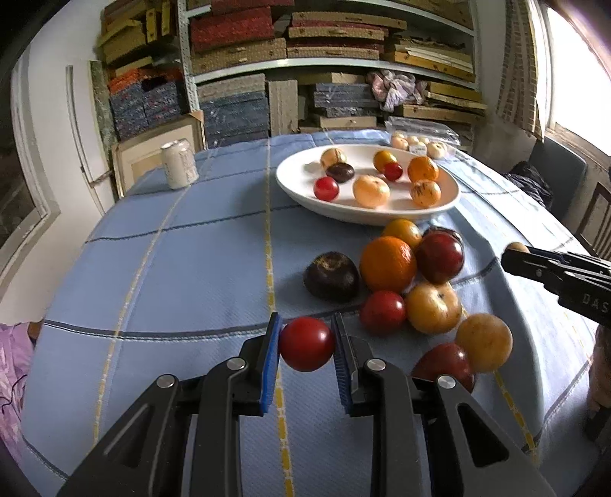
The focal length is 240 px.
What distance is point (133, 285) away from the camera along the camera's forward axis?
0.209m

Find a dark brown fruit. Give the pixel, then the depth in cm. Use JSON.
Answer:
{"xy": [331, 276], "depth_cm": 18.0}

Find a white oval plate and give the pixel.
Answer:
(294, 185)

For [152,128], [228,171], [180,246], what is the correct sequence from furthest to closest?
[152,128] > [228,171] > [180,246]

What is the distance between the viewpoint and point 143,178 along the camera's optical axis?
1.551 ft

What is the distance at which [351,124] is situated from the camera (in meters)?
1.226

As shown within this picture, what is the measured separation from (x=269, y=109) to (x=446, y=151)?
109.0cm

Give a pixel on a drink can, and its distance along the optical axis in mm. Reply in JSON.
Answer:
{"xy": [178, 163], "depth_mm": 360}

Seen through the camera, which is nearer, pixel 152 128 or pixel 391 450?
pixel 391 450

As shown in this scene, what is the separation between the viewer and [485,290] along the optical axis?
7.02 inches

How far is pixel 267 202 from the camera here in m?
0.313

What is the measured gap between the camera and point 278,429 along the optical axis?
0.375 ft

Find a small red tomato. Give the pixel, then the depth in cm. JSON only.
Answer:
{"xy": [306, 343], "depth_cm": 10.1}

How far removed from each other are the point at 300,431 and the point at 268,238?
0.190 meters

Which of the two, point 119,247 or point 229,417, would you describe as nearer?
point 229,417

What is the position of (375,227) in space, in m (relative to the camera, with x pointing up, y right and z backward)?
(0.037, 0.078, -0.256)

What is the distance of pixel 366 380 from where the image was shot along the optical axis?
7.3cm

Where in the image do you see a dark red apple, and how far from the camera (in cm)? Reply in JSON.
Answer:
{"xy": [439, 257], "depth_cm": 15.0}

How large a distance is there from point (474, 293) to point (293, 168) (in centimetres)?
29.7

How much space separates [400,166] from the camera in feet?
1.046

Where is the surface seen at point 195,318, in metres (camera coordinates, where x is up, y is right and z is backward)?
(-0.049, -0.094, -0.179)

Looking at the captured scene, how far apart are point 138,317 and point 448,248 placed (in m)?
0.273
